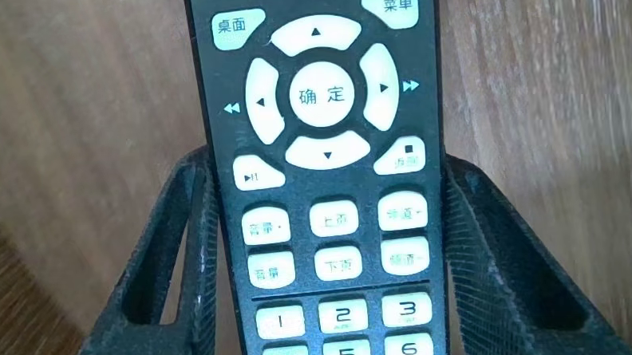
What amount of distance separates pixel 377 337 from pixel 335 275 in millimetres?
18

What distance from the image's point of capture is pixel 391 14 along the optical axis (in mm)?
103

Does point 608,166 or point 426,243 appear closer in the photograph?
point 426,243

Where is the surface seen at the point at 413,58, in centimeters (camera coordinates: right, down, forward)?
(1.9, -2.4, 10.6)

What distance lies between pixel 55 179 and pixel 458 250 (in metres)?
0.119

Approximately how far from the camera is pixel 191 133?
0.151 meters

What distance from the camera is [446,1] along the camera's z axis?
144mm

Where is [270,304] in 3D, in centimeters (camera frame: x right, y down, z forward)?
(-1.1, 2.9, 11.8)

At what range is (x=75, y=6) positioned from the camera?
0.453 ft

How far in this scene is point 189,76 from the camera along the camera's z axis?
0.146 m

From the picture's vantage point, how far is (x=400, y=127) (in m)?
0.109

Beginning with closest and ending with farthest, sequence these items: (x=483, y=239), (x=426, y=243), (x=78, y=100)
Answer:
(x=483, y=239), (x=426, y=243), (x=78, y=100)

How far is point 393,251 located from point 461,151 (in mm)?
54

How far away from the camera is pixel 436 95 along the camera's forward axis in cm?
10.8

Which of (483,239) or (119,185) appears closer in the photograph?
(483,239)

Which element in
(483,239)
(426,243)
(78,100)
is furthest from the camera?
(78,100)

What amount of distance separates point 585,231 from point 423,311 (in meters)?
0.078

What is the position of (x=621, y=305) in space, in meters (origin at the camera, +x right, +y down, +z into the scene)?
(0.100, 0.042, 0.176)

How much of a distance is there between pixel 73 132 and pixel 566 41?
0.144 metres

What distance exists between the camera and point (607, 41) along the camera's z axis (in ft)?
0.491

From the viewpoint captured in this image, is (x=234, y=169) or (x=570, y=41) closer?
(x=234, y=169)

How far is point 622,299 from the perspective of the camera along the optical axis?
176 mm
